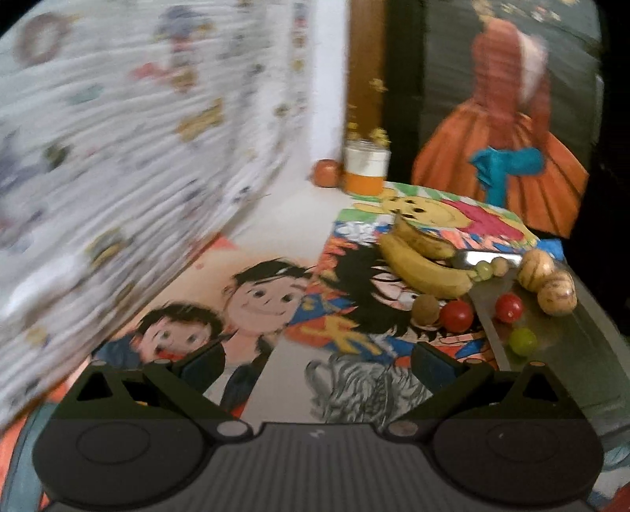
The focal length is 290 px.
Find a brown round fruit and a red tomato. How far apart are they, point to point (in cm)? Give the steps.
Brown round fruit: pixel (425, 310), depth ≈ 23.8 cm
Red tomato: pixel (508, 306), depth ≈ 23.8 cm
Difference in the image plane ≈ 9.2 cm
Depth difference = 23.8 − 23.8 = 0.0 cm
Straight-line distance = √(difference in the image plane² + depth difference²) = √(9.2² + 0.0²) = 9.2 cm
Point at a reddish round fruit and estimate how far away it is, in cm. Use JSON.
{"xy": [456, 315], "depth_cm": 23.0}
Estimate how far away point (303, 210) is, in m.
0.47
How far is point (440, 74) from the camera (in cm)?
61.8
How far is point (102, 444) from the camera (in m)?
0.04
